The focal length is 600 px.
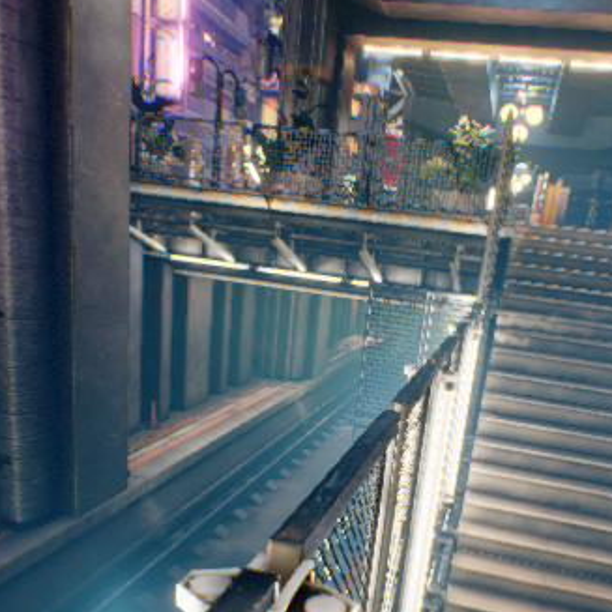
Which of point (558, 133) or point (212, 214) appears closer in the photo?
point (212, 214)

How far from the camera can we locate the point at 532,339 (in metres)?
8.59

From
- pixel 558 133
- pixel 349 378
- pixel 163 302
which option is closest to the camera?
pixel 163 302

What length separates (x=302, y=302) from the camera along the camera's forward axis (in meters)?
23.6

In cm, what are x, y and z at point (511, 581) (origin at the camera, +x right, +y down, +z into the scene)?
(222, 297, 582)

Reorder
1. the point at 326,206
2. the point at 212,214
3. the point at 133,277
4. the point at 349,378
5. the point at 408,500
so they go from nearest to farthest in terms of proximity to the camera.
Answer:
the point at 408,500
the point at 326,206
the point at 212,214
the point at 133,277
the point at 349,378

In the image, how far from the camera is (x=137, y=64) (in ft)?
115

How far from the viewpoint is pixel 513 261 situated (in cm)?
1032

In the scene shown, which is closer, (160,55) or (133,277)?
(133,277)

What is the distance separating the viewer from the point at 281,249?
43.6 ft

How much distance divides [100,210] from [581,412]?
859 centimetres

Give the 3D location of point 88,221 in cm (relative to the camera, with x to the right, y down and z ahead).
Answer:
(-356, -125, 1108)

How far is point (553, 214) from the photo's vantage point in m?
13.6

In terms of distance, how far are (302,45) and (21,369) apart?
1646 centimetres

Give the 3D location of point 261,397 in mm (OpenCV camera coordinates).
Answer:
(-1496, 3352, 21038)

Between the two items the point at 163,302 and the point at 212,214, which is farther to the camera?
the point at 163,302

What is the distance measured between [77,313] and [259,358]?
15341 millimetres

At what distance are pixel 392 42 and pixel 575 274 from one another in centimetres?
1580

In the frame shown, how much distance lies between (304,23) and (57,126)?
14340 mm

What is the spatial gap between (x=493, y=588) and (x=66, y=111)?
9476mm

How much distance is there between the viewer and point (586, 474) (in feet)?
22.3

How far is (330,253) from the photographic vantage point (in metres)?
13.7

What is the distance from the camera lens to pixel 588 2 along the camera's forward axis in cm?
1930
